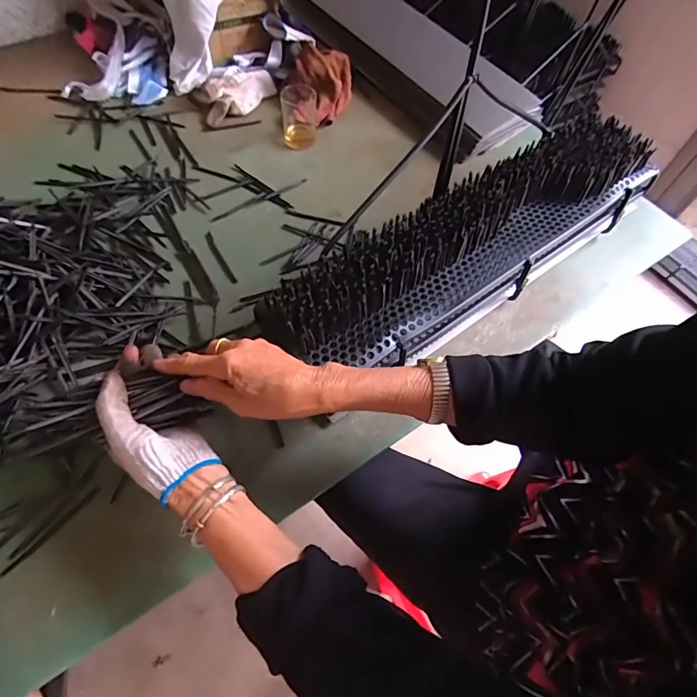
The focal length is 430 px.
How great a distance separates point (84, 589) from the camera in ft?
1.364

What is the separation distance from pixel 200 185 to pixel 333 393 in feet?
1.598

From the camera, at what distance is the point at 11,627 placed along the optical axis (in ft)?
1.309

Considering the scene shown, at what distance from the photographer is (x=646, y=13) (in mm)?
1080

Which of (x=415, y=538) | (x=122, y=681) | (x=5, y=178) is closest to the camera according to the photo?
(x=415, y=538)

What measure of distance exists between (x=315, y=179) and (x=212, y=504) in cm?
53.6

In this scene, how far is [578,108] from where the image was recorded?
4.062 ft

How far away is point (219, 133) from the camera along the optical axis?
75.2 centimetres

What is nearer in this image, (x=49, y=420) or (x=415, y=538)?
(x=49, y=420)

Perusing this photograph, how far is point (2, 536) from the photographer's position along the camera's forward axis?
438 millimetres

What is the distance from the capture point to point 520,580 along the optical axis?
1.357 ft

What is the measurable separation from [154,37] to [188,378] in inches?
31.35

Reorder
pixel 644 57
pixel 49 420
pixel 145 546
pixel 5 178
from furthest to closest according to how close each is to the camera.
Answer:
pixel 644 57 → pixel 5 178 → pixel 145 546 → pixel 49 420

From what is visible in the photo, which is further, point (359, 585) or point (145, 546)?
point (145, 546)

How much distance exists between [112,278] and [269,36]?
0.553 metres

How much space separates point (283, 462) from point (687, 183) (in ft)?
5.442

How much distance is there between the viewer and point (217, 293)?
589 mm

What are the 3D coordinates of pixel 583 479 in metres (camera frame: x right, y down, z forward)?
(0.229, 0.128, 0.420)

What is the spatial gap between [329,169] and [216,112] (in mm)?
237

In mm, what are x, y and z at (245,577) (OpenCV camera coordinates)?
(-80, 179, 338)

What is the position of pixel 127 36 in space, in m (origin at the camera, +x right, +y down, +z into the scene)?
(-0.416, -0.587, 0.811)

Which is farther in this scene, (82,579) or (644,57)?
(644,57)

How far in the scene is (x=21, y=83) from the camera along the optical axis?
802 millimetres
